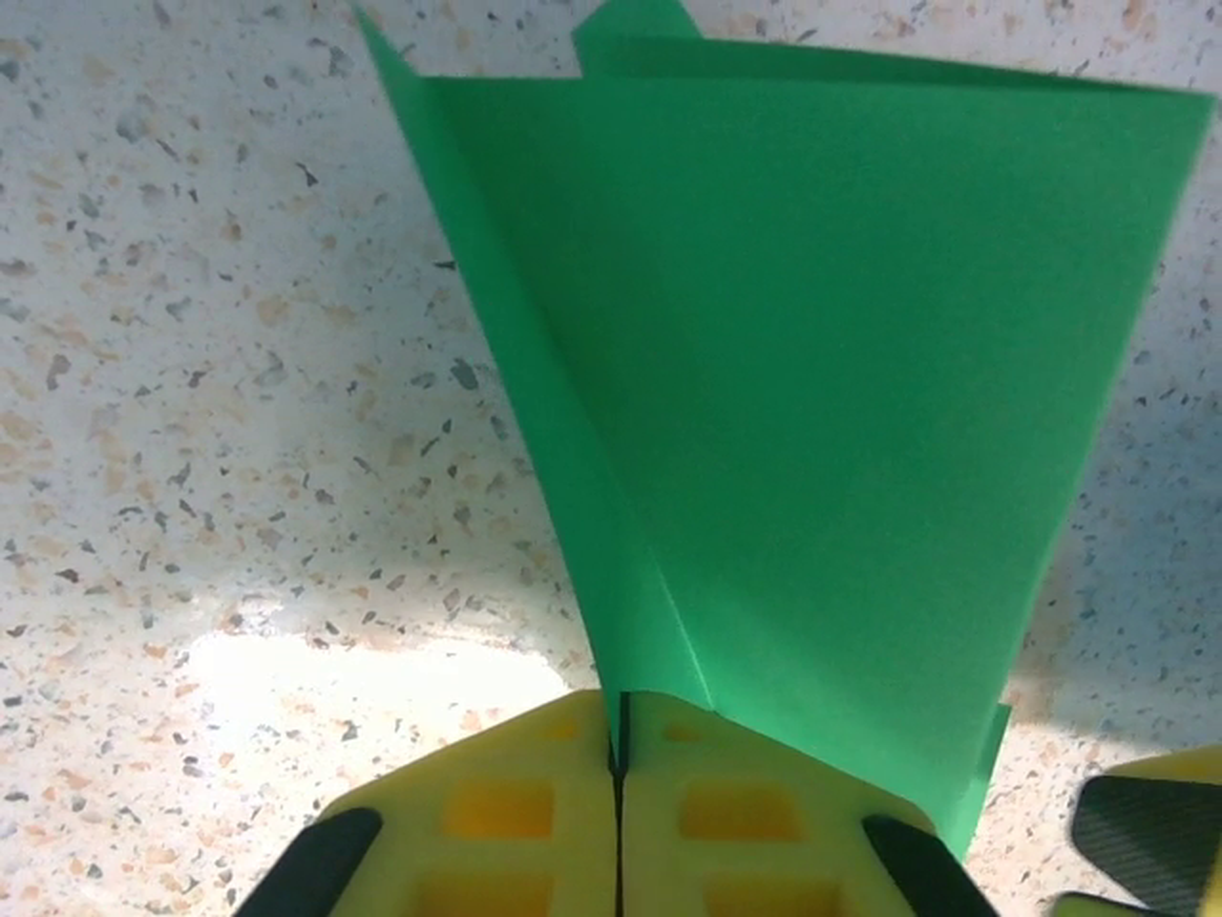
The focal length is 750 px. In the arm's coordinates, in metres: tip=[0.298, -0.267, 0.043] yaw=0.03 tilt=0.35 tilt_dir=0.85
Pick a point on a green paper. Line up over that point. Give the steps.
Green paper: at (808, 323)
Where the gripper would land: (574, 622)
Gap right in the picture: about 0.037 m
Gap up in the picture: about 0.049 m
Picture right, in the arm's axes = (cos(yaw), sin(yaw)) = (cos(0.03), sin(0.03)) = (1.000, 0.030)
Picture up, in the arm's axes = (-sin(yaw), cos(yaw)) = (-0.030, 1.000)
Move = gap right * picture right + gap up * picture up = 0.037 * (1.000, 0.030) + 0.049 * (-0.030, 1.000) = (0.036, 0.050) m
Target = tip + move = (0.298, -0.267) + (0.036, 0.050) = (0.334, -0.217) m
Length of the move = sqrt(0.036^2 + 0.050^2) = 0.062 m
Lined up before the move (within 0.02 m)? 0.062 >= 0.02, so no
